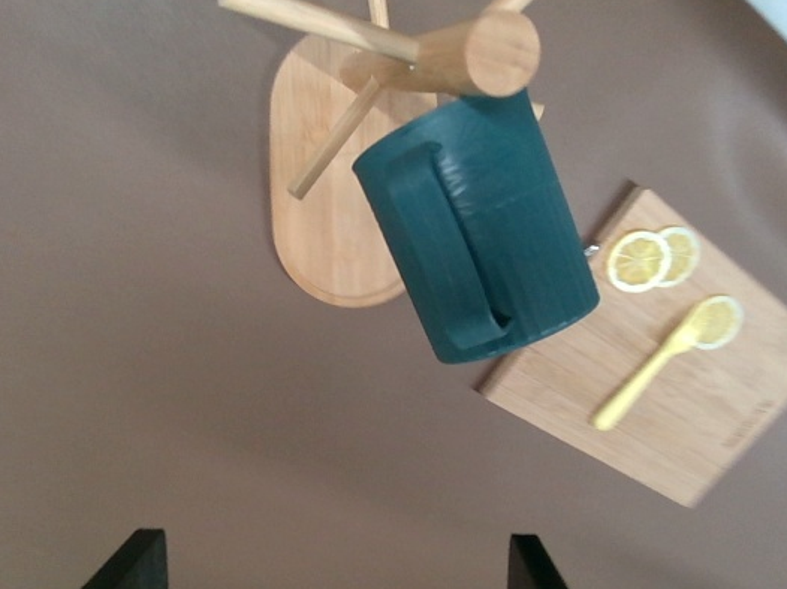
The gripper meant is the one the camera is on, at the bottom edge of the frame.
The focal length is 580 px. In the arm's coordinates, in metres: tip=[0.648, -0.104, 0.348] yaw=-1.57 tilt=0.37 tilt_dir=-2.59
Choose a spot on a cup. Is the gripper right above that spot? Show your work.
Cup: at (482, 229)
Where the gripper would land: (276, 262)
Offset right in the picture ≈ 0.068 m
Offset up in the picture ≈ 0.078 m
Picture right, in the arm's axes = (cos(yaw), sin(yaw)) = (cos(-1.57), sin(-1.57)) = (0.001, -1.000)
Picture up, in the arm's axes = (-sin(yaw), cos(yaw)) = (1.000, 0.001)
Move = offset right × picture right + offset up × picture up = 0.068 × (0.001, -1.000) + 0.078 × (1.000, 0.001) = (0.078, -0.068) m
Target = tip + move = (0.648, -0.104) + (0.078, -0.068) = (0.726, -0.172) m
Distance to move = √(0.078² + (-0.068)²) = 0.103 m
Lined up (within 0.02 m)? 0.103 ≥ 0.02, so no
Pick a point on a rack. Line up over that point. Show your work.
Rack: at (328, 190)
Where the gripper would land: (276, 262)
Offset right in the picture ≈ 0.045 m
Offset up in the picture ≈ 0.058 m
Picture right, in the arm's axes = (cos(yaw), sin(yaw)) = (cos(-1.57), sin(-1.57)) = (0.001, -1.000)
Picture up, in the arm's axes = (-sin(yaw), cos(yaw)) = (1.000, 0.001)
Move = offset right × picture right + offset up × picture up = 0.045 × (0.001, -1.000) + 0.058 × (1.000, 0.001) = (0.058, -0.045) m
Target = tip + move = (0.648, -0.104) + (0.058, -0.045) = (0.706, -0.149) m
Distance to move = √(0.058² + (-0.045)²) = 0.073 m
Already lined up (within 0.02 m)? 0.073 ≥ 0.02, so no
